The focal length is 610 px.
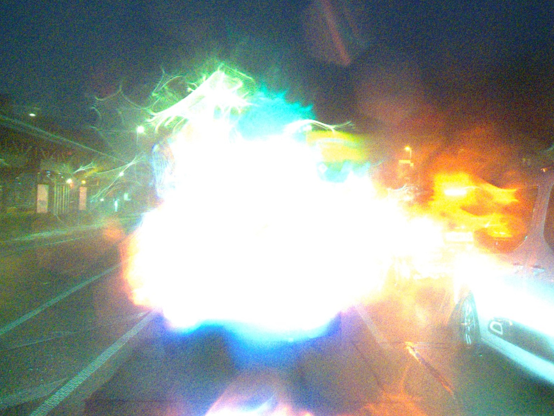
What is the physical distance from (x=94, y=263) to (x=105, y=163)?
138ft

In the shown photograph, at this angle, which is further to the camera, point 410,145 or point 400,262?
point 410,145

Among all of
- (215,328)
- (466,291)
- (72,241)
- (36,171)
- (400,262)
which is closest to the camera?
(215,328)

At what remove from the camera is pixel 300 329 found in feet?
18.3

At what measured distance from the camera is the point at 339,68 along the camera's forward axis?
48.8 metres

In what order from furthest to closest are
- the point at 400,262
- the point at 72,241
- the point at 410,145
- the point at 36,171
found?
the point at 410,145, the point at 36,171, the point at 72,241, the point at 400,262

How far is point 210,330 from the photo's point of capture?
5.61 meters

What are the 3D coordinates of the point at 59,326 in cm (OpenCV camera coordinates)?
(-257, 133, 735)

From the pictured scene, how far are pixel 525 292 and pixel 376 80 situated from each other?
45.5m

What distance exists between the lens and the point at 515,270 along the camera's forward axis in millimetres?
5117

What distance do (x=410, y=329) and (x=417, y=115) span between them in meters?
42.0

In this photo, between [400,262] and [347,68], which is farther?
[347,68]

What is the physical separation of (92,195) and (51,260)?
27.1 metres

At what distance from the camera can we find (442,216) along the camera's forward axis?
9.74 m

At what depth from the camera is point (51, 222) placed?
26715 millimetres

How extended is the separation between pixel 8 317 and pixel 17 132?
22220 mm

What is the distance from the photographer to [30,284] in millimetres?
10816

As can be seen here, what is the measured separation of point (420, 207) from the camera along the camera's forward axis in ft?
32.2

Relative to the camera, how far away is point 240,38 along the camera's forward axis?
17.9 feet

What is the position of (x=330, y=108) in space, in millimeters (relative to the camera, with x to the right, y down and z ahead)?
(4348, -7672, 49469)

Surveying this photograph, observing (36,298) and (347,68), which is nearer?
(36,298)

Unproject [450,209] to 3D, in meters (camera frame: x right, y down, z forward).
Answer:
(2.78, 0.03, 9.76)

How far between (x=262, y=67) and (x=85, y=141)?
49816mm
